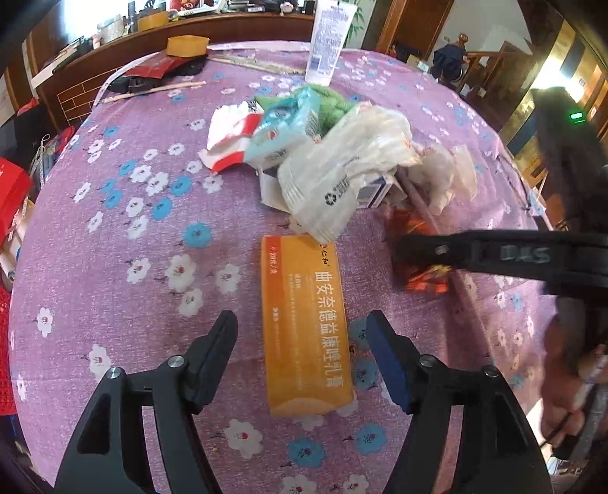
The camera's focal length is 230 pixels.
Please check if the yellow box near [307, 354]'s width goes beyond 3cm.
Yep.
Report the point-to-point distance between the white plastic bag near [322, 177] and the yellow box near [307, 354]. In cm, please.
9.7
